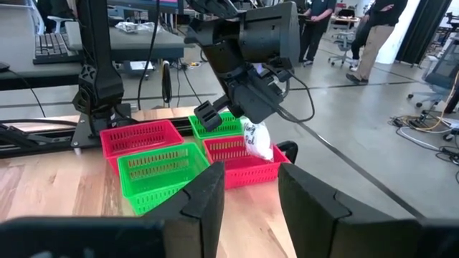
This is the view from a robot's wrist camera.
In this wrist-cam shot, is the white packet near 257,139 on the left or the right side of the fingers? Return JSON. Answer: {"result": "right"}
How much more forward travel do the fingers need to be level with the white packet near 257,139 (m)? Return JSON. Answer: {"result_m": 0.34}
